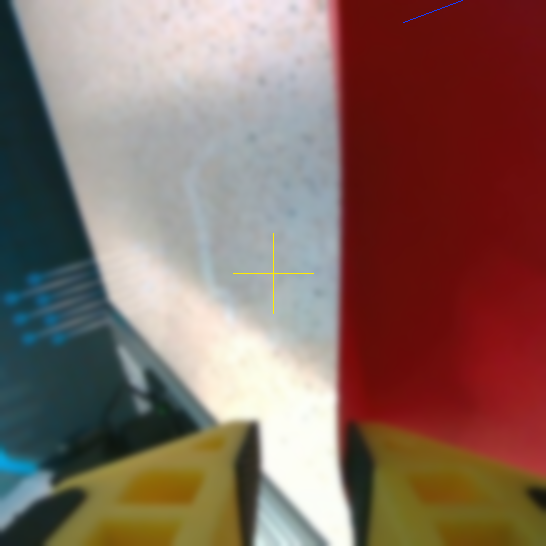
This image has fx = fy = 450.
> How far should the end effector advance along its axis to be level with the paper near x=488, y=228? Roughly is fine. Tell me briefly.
42 mm more.
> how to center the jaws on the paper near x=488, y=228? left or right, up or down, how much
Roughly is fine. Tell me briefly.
Adjust 49 mm to the right and 32 mm up.
